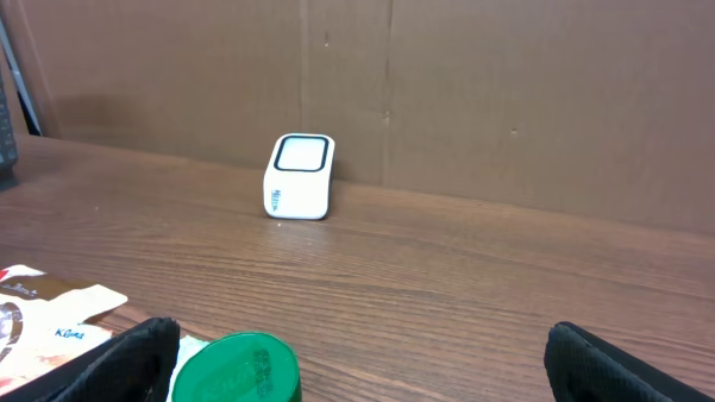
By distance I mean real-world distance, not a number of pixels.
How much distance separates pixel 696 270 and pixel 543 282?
20.5 centimetres

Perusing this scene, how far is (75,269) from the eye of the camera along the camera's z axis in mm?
426

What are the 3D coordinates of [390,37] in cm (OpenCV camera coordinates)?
(4.9, -23.8, 55.9)

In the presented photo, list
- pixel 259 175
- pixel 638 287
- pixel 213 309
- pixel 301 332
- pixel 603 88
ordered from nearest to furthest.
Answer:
pixel 301 332
pixel 213 309
pixel 638 287
pixel 603 88
pixel 259 175

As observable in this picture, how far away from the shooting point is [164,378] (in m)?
0.092

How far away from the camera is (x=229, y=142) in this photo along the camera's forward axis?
2.389 ft

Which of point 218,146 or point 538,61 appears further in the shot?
point 218,146

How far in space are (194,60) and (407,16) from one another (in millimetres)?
386

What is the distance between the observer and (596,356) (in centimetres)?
7.4

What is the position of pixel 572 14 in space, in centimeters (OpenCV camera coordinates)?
(27.2, -23.5, 47.7)

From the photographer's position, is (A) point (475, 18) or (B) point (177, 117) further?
(B) point (177, 117)

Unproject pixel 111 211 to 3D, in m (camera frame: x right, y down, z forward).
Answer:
(-0.351, 0.014, 0.551)

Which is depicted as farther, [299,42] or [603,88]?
[299,42]

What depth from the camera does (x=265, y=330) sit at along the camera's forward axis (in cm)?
35.1

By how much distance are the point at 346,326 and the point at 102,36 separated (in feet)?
2.417

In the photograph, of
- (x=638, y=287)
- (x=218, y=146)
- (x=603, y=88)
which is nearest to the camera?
(x=638, y=287)

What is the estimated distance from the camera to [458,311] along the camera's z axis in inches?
14.97

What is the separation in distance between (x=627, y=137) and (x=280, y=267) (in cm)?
48.6

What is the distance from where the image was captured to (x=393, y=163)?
0.637 m

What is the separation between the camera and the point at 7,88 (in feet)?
2.769

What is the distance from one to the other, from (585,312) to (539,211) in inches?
9.19

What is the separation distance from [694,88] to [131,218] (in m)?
0.751

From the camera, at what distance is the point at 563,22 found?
48.4 cm
